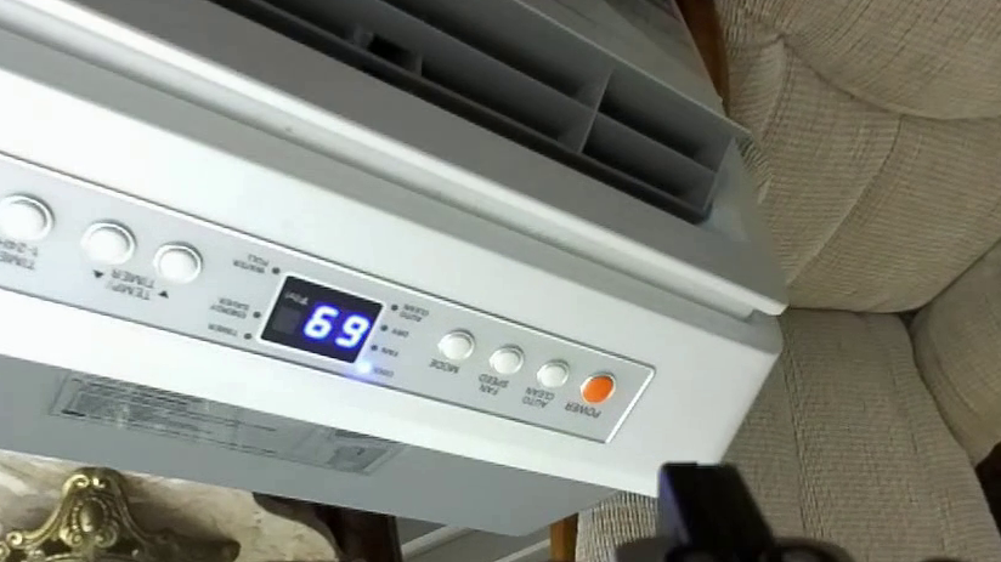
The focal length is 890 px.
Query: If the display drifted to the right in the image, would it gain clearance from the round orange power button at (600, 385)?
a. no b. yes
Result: a
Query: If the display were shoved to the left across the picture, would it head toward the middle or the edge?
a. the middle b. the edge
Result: b
